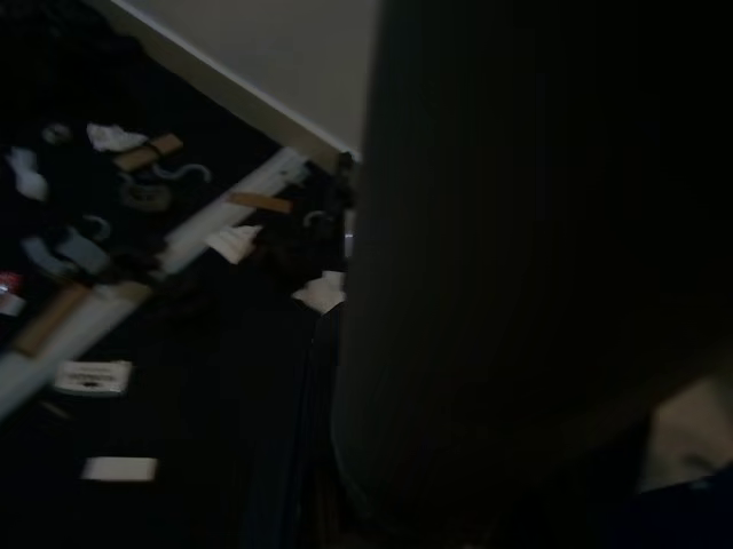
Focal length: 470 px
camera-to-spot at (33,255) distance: 29.7 inches
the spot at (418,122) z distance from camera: 1.6 inches
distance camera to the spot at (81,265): 30.3 inches
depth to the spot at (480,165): 1.6 inches
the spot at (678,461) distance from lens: 32.7 inches
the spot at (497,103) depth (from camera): 1.5 inches
